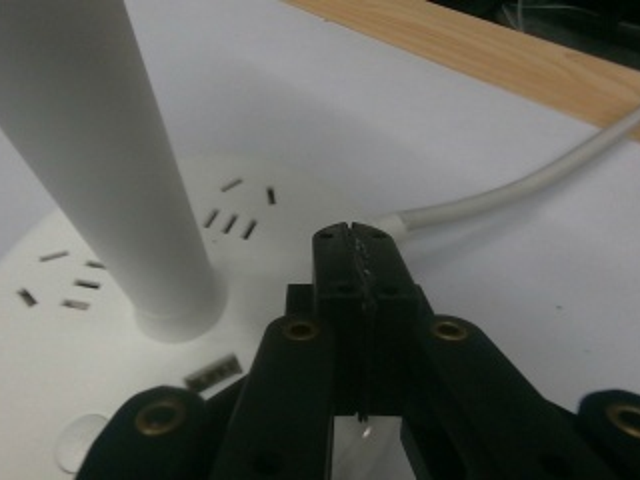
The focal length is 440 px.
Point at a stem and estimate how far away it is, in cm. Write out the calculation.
Position in the image: (97, 161)
Opposite edges: (39, 177), (153, 93)
Size in the image = sqrt((153 - 39)^2 + (177 - 93)^2) = 142 px
True size: about 2.2 cm
Distance = focal length * true size / size in the image = 440 * 2.2 / 142 = 6.8 cm
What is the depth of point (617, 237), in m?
0.159
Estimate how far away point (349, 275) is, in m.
0.081
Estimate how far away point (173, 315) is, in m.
0.101
